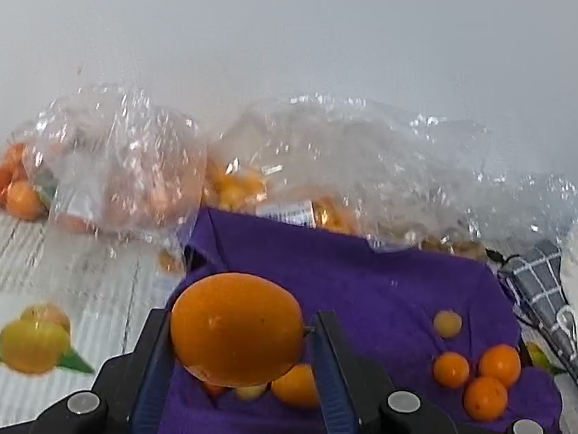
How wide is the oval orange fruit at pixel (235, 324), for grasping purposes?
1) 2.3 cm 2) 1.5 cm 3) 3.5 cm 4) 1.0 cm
3
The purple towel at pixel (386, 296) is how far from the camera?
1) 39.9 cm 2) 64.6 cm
1
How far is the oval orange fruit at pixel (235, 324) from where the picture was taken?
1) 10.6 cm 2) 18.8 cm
1
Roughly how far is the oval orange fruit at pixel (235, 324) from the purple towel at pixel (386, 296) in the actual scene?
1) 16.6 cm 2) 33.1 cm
2
